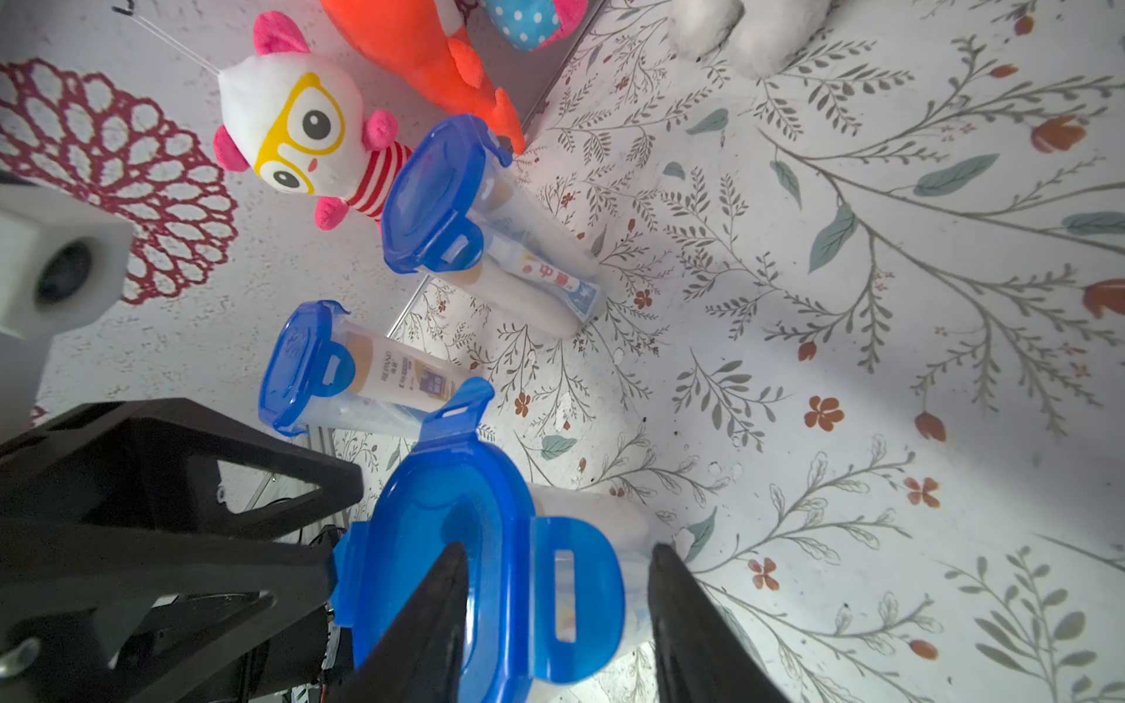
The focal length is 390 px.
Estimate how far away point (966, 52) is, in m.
0.206
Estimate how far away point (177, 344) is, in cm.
47.4
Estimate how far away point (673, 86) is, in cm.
32.8
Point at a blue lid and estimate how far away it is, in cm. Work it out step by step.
Location: (431, 235)
Endpoints: (421, 267), (469, 115)
Span in the image = sqrt((469 - 421)**2 + (267 - 115)**2) = 159 px
Physical span ~ 8.1 cm
Depth = focal length * physical span / span in the image = 390 * 8.1 / 159 = 19.9 cm
